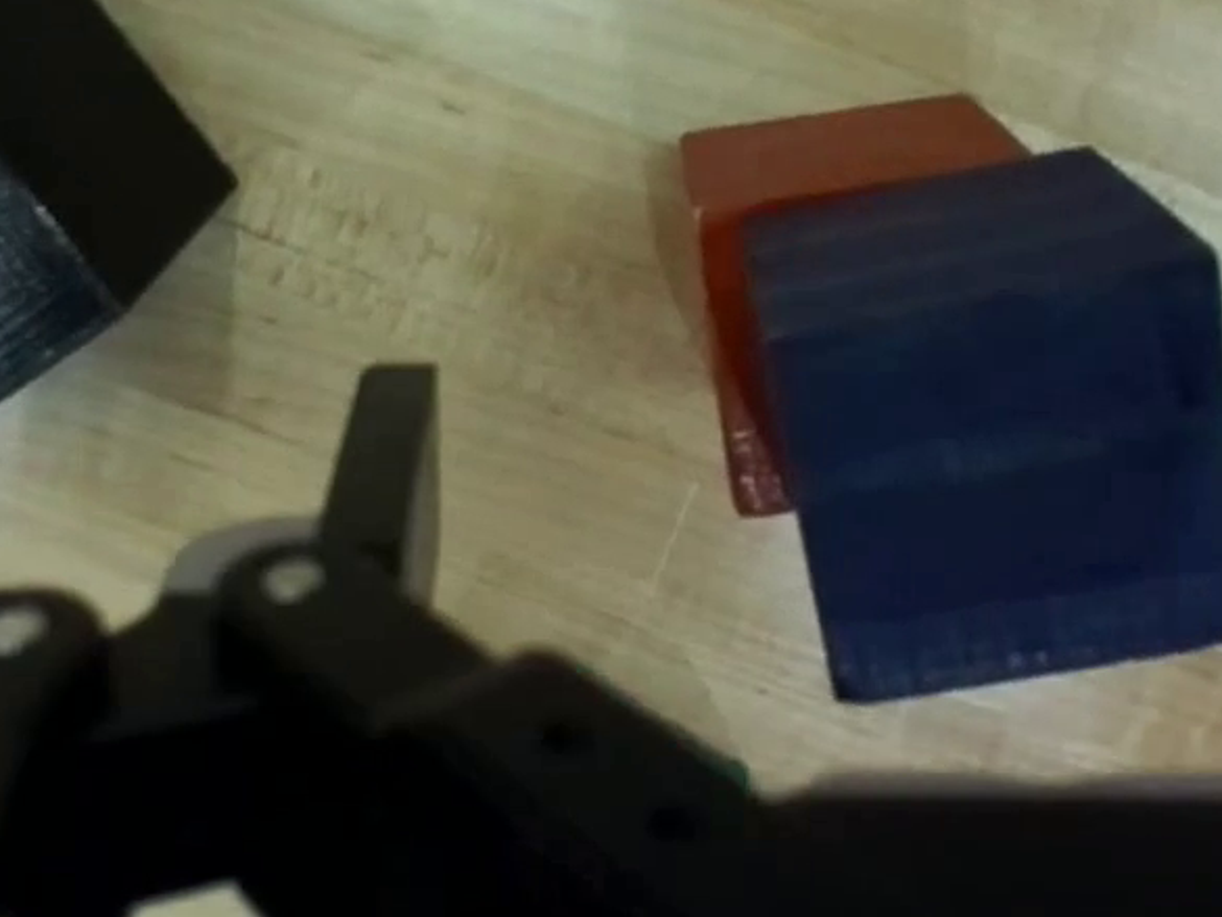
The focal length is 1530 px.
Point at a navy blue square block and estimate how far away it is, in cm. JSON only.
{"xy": [989, 310], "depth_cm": 16.8}
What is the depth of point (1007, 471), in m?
0.172
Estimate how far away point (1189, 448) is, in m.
0.170
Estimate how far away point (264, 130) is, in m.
0.267
